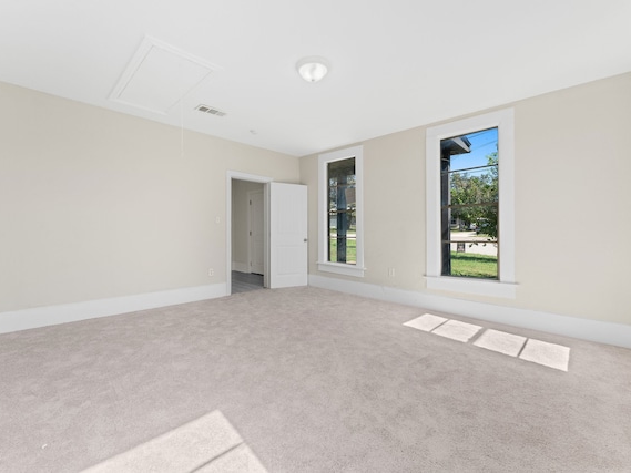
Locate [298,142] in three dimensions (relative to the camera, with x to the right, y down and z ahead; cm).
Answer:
(-31, -168, 514)

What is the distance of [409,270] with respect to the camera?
449 cm

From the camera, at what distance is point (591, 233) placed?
10.2ft

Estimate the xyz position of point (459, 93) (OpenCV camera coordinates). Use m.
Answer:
(1.63, -1.62, 3.36)

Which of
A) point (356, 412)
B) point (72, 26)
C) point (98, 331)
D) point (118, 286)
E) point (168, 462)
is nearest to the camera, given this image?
point (168, 462)

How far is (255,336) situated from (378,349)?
4.12ft

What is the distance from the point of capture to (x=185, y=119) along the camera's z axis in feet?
13.2

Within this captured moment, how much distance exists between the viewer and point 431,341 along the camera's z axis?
2975mm

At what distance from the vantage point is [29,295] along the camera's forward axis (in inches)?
122

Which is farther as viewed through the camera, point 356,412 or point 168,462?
point 356,412

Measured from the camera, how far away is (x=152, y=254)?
13.4ft

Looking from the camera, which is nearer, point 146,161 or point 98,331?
point 98,331

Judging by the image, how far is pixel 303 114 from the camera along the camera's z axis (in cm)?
389

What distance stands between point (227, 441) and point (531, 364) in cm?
246

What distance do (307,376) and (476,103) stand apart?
3642 millimetres

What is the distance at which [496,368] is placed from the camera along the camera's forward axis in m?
2.41

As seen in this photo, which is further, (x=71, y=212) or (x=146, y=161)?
(x=146, y=161)

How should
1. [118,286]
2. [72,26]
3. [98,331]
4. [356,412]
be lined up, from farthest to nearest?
[118,286]
[98,331]
[72,26]
[356,412]

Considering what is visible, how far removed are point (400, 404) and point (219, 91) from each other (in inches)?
136

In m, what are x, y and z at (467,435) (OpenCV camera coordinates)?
(0.81, 1.07, 1.59)

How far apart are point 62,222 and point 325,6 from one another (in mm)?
3666

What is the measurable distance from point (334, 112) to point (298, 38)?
1.52 m

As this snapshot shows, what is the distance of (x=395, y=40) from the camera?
2.42m
